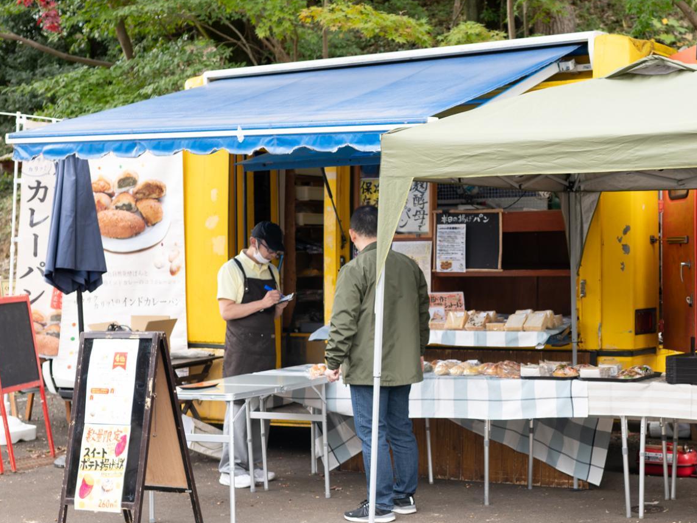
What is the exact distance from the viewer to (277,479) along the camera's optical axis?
810 cm

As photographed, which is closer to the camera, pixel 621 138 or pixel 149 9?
pixel 621 138

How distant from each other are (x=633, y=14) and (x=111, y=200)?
5.37m

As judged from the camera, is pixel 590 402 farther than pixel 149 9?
No

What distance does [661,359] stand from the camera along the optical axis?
806 cm

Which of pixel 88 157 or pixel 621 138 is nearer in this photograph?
pixel 621 138

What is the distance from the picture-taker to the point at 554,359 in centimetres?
802

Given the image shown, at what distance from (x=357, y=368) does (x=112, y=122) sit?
2.82 meters

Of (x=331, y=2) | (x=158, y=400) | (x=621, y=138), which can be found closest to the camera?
(x=621, y=138)

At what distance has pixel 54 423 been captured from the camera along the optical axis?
11.2 metres

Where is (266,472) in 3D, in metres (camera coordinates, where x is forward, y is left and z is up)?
(7.72, 0.54, -1.39)

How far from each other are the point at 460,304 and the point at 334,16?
17.3ft

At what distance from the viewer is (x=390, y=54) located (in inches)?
349

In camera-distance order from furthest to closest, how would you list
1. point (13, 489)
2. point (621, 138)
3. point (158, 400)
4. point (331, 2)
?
point (331, 2)
point (13, 489)
point (158, 400)
point (621, 138)

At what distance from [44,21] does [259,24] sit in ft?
12.1

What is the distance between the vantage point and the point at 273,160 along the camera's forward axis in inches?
357

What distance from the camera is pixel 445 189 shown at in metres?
8.70

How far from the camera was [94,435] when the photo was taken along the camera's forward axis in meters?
6.35

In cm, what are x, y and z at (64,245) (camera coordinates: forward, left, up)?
(823, 197, 11)

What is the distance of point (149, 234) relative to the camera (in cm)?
949

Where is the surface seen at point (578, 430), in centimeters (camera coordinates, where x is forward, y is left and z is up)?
(756, -152, -112)

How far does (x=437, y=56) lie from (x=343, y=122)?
79.0 inches

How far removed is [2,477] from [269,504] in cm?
217
